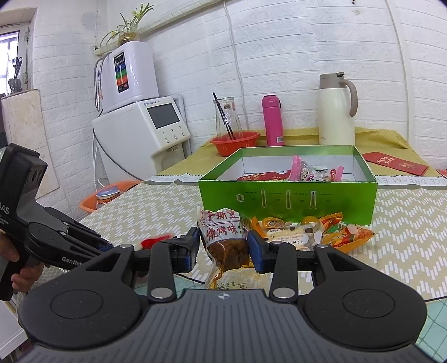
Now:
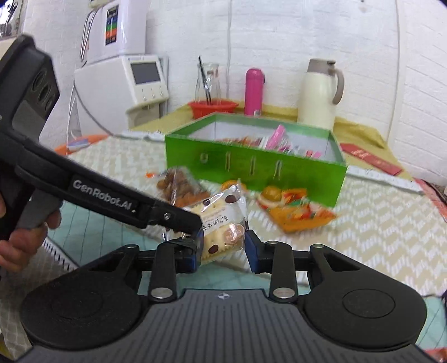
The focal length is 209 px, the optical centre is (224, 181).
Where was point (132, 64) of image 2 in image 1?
[148, 108]
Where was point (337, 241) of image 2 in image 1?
[378, 258]
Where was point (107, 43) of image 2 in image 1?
[120, 91]
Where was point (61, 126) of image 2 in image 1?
[87, 176]
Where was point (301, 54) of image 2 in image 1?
[309, 72]
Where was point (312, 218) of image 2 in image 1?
[352, 241]
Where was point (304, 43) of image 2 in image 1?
[310, 59]
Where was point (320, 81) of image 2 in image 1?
[334, 96]
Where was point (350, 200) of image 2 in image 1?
[384, 213]
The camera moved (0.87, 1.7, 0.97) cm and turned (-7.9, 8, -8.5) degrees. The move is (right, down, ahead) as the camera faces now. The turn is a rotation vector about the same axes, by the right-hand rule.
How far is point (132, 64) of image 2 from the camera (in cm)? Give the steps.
In image 1: (148, 108)
Lens distortion: too large to triangulate
Depth ≈ 65.9 cm
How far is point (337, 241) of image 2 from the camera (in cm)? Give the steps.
In image 1: (378, 258)
Lens distortion: too large to triangulate
Depth ≈ 21.4 cm
